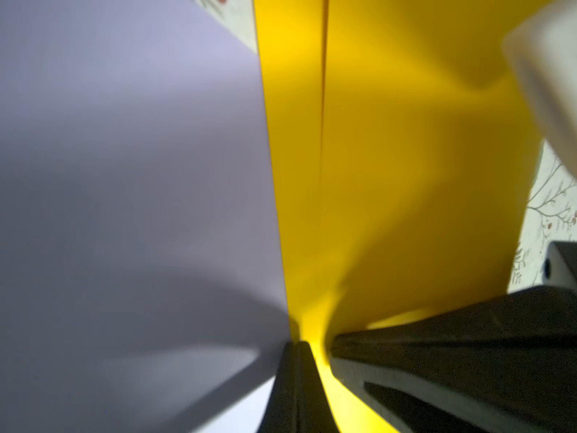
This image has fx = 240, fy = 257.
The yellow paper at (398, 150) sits 4 inches from the camera.
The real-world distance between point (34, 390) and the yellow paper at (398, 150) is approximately 5 inches.
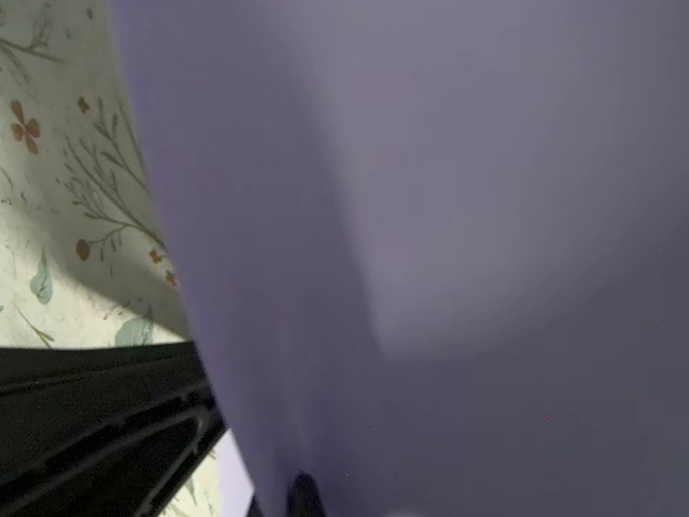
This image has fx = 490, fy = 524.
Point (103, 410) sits 3 inches from the camera.
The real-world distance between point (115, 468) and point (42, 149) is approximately 3 inches.
